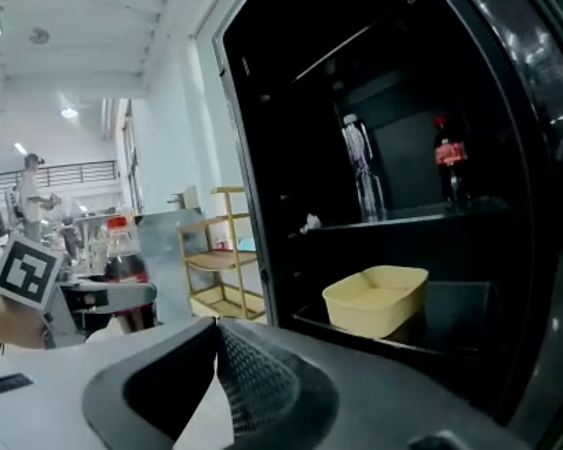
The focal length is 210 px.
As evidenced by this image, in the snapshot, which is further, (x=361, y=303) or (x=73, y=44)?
(x=73, y=44)

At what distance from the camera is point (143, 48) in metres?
1.676

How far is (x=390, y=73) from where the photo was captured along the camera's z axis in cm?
39.9

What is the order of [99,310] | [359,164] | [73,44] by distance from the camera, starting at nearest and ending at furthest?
[99,310] < [359,164] < [73,44]

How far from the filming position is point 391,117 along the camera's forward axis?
432 mm

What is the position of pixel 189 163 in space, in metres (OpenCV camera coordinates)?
(-0.782, -0.545, 1.626)

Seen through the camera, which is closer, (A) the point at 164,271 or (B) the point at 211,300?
(A) the point at 164,271

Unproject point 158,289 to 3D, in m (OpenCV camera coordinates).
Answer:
(-0.818, 0.470, 1.237)

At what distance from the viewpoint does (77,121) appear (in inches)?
149.49

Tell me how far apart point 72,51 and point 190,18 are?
1.494m

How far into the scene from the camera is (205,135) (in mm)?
1595

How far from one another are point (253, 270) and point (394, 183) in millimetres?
1001

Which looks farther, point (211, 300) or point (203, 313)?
point (211, 300)

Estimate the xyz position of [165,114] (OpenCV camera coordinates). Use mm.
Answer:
(-1206, -1225, 1839)

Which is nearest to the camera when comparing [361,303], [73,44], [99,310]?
[99,310]

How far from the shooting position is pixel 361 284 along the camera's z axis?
38.8 centimetres

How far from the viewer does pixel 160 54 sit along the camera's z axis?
5.551 ft

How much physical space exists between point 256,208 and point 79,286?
27.8 centimetres

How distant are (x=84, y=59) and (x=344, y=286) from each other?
3.290 meters

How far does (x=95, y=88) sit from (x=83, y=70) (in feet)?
1.000

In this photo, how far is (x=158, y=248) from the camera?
1.250 m

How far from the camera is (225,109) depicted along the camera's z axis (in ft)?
4.806

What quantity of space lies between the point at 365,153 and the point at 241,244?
4.162 feet
